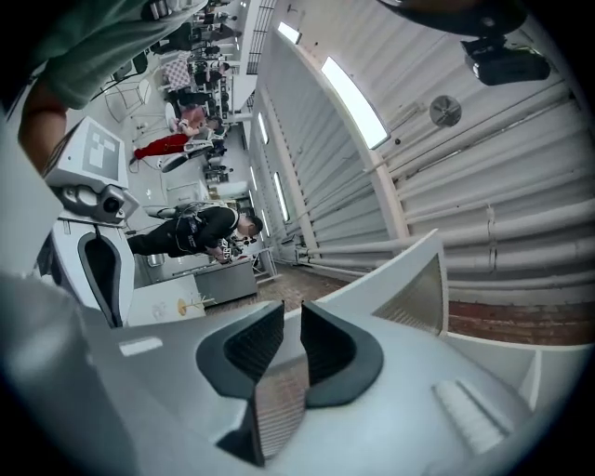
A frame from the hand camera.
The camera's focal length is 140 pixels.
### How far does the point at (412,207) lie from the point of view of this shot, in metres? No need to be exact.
Close to 1.1m.

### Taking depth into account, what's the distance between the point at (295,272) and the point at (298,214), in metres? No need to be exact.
About 1.3m, straight-line.

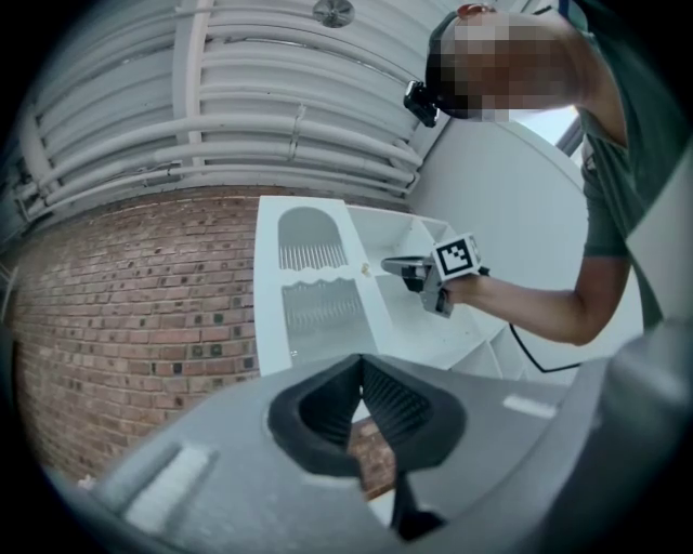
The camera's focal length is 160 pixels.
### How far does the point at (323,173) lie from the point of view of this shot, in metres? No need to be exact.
Close to 1.0m.

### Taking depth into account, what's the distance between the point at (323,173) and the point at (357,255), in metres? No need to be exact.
About 0.9m, straight-line.

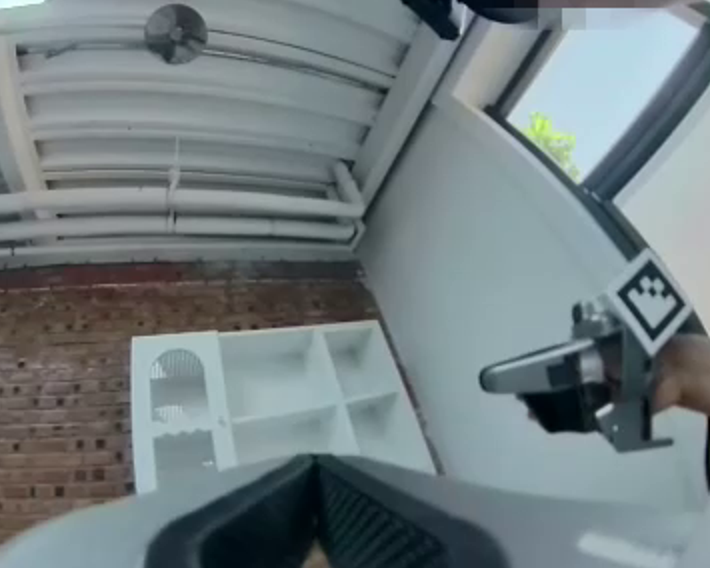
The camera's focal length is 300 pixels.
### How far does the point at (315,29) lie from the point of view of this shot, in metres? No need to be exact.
Close to 1.1m.

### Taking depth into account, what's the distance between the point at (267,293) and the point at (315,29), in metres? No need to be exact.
About 1.3m, straight-line.

